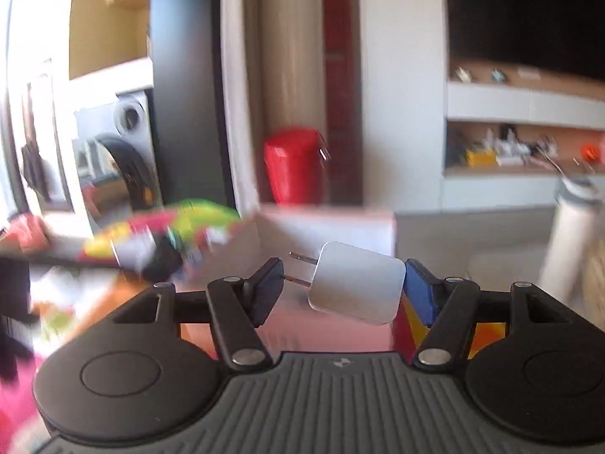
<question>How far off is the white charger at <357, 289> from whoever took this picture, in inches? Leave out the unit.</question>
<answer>5.2</answer>
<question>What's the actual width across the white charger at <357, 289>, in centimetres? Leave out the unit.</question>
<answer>3.9</answer>
